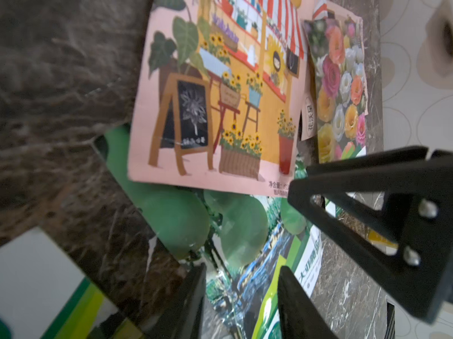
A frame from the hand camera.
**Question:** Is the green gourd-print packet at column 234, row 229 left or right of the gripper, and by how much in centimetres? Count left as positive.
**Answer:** 0.3

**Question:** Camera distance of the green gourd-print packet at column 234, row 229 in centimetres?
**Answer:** 11.0

